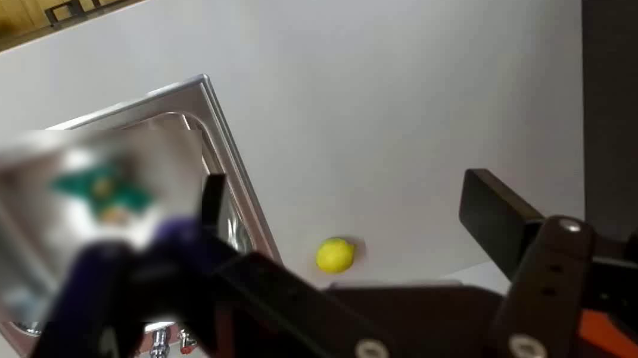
narrower than 100 millimetres, the yellow lemon-like ball seen at <336, 255>? Answer: yep
How far off is the yellow lemon-like ball seen at <336, 255> from whoever took this picture in mm? Digits only. Answer: 689
